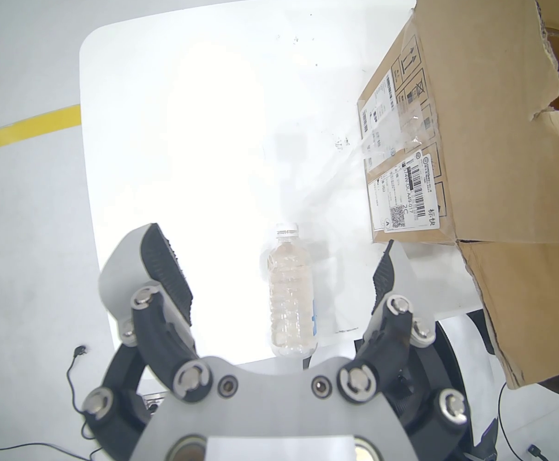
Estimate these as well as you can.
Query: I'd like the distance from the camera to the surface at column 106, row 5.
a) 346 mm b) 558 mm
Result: a
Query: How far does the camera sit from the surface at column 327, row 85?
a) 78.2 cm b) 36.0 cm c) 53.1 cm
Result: b
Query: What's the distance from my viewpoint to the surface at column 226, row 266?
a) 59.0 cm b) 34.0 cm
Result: b
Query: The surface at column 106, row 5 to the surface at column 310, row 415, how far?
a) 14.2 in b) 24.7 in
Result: b
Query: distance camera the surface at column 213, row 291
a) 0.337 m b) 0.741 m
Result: a
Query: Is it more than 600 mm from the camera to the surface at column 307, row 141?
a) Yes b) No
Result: b
